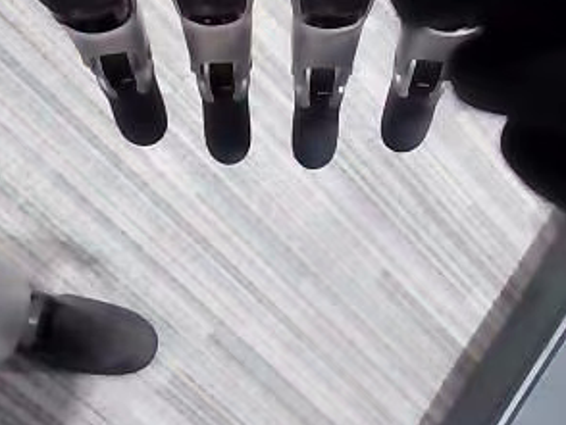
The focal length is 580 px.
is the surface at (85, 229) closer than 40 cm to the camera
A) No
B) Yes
A
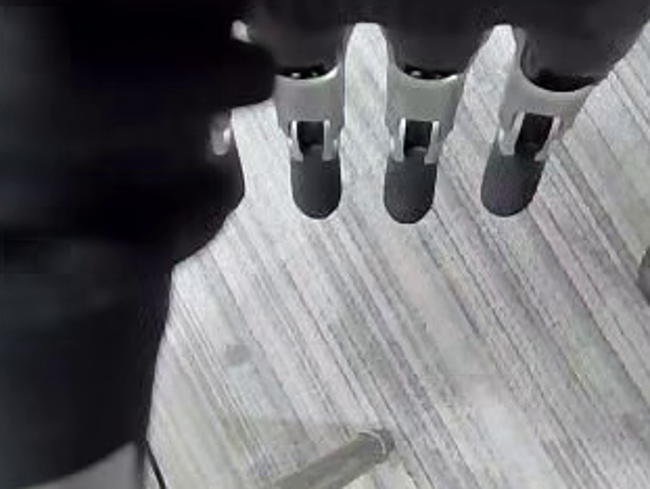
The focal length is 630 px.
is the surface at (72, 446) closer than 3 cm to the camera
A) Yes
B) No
B
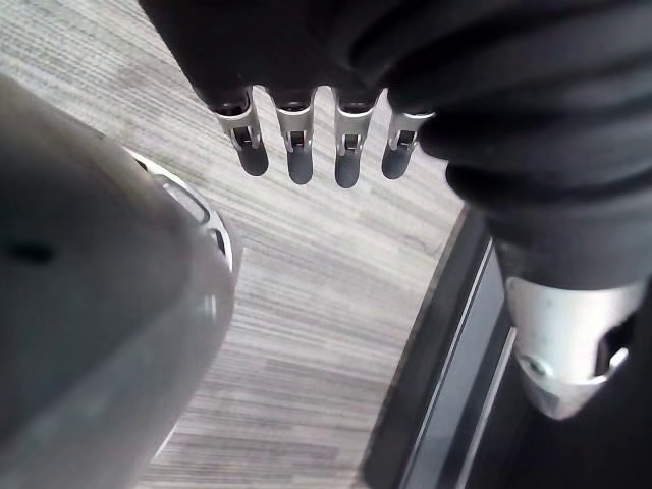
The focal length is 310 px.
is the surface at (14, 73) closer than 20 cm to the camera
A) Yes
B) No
B
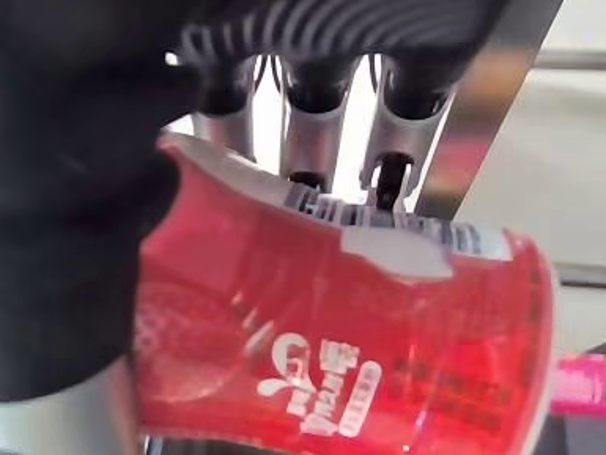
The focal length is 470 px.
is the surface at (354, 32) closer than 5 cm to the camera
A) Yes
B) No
B
